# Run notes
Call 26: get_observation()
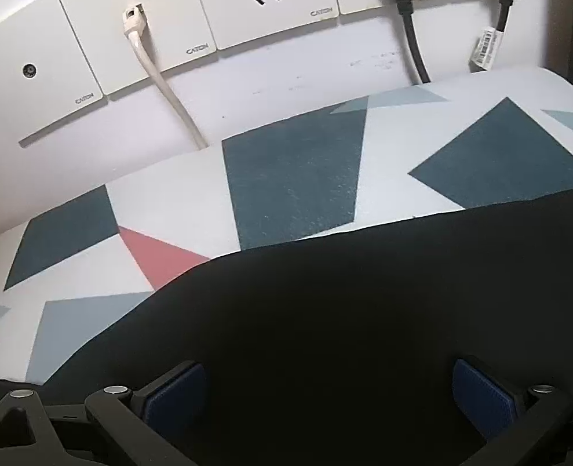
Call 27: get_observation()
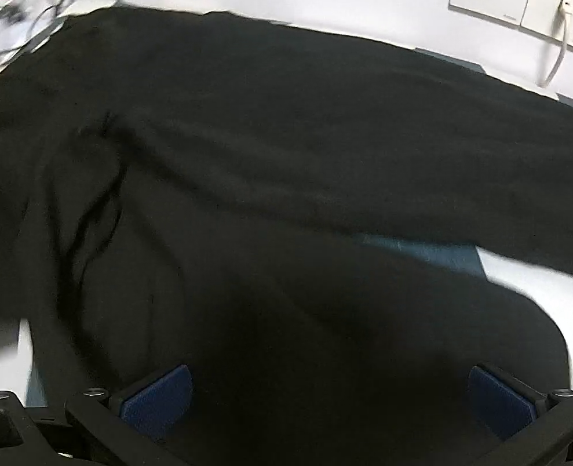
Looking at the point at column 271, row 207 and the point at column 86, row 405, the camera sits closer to the point at column 86, row 405.
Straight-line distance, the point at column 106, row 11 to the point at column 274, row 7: 24.2 cm.
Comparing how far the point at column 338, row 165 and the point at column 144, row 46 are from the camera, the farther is the point at column 144, row 46.
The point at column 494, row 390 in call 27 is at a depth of 10.2 cm.
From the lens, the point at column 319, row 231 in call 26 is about 20.9 cm away.
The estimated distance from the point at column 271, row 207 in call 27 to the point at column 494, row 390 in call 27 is 22.8 cm.
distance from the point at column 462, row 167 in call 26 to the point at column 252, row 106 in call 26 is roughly 15.0 cm
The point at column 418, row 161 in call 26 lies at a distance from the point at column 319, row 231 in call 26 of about 6.9 cm.
